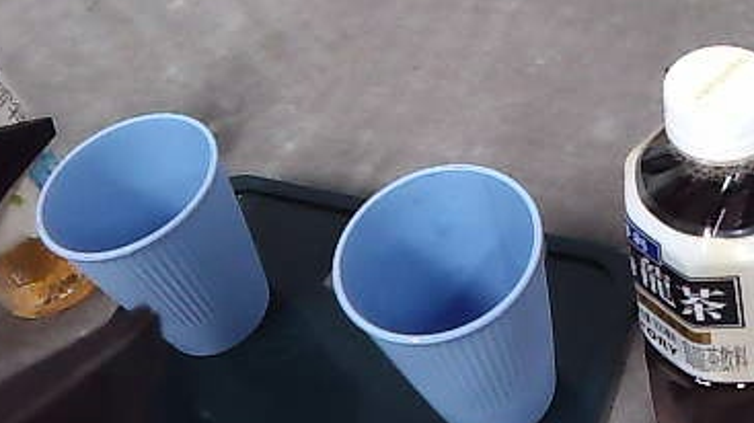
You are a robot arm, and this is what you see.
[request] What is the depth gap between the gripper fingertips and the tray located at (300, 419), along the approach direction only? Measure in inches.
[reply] 9.6 in
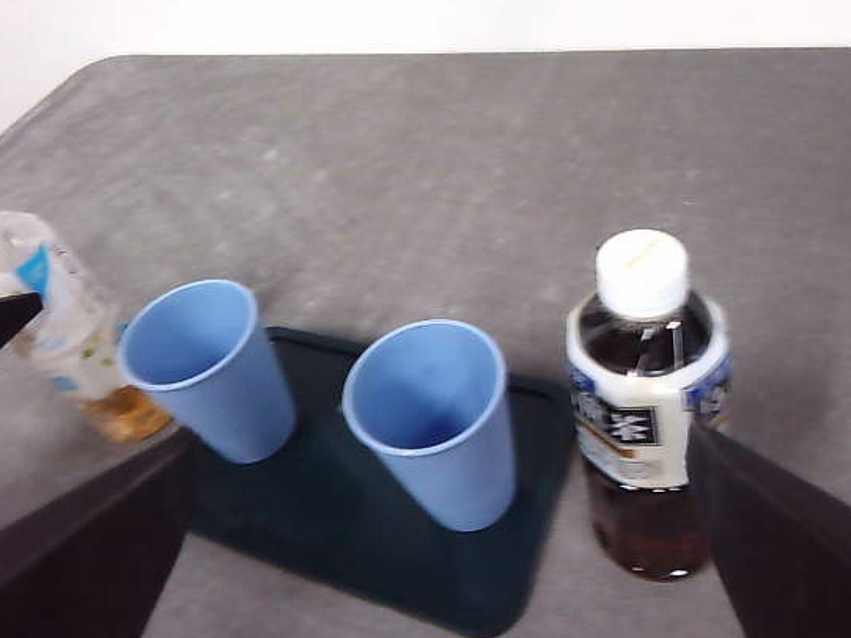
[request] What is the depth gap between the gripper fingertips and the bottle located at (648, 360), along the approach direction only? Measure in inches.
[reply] 5.0 in
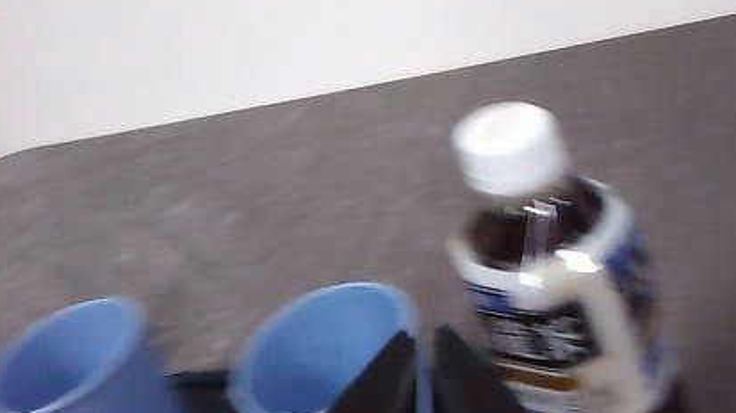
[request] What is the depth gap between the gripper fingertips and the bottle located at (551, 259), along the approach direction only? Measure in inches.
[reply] 5.2 in
